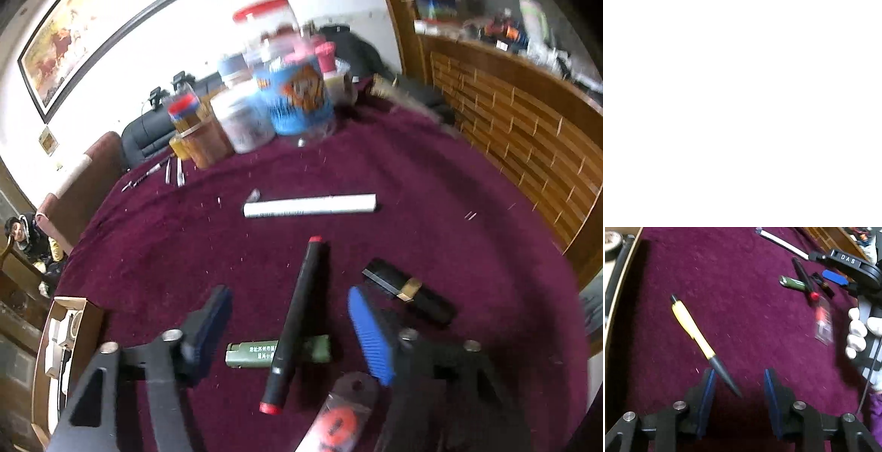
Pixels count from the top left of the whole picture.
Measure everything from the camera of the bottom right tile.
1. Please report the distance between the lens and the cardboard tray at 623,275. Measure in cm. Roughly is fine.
13 cm.
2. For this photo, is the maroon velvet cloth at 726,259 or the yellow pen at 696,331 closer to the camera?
The yellow pen.
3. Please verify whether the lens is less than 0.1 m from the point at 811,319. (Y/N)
N.
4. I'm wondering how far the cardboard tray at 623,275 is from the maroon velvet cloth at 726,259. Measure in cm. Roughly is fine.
17 cm.
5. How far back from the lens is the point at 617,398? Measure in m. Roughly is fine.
0.11 m.
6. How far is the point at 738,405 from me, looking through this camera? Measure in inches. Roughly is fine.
6 in.
